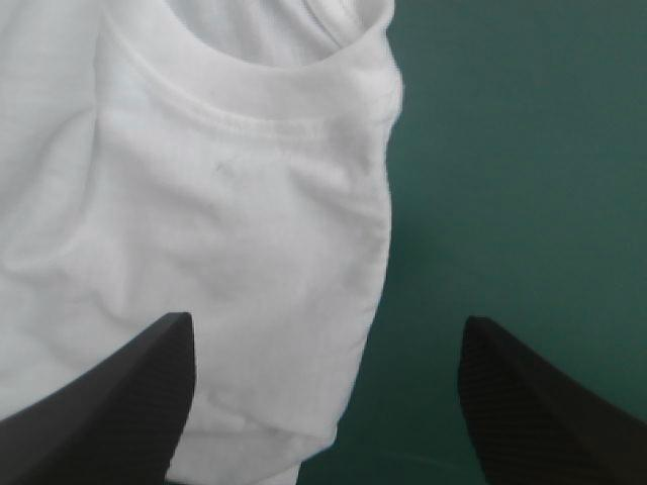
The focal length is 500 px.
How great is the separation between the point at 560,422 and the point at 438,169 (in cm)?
12.4

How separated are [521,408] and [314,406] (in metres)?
0.117

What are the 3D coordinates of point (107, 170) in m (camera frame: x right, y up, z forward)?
(-0.077, 0.018, 0.180)

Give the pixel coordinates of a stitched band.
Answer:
[253,106]

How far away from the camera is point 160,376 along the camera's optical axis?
99 mm

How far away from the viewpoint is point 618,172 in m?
0.192

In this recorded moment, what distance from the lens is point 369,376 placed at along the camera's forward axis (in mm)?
200

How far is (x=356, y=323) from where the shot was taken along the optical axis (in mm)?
192

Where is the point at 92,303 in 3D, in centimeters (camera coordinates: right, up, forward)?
(-8.6, -3.2, 18.9)

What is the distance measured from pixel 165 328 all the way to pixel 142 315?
0.303 ft

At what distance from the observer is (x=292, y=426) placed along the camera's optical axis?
194 millimetres

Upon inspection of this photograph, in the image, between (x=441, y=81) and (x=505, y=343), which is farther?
(x=441, y=81)

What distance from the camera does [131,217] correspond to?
0.183m

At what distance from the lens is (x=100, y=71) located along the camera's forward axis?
0.582 ft

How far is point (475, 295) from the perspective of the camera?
197mm

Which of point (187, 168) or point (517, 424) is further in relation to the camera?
point (187, 168)

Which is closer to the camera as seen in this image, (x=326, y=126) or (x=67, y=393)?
(x=67, y=393)

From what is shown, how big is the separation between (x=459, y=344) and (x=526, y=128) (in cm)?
8.7
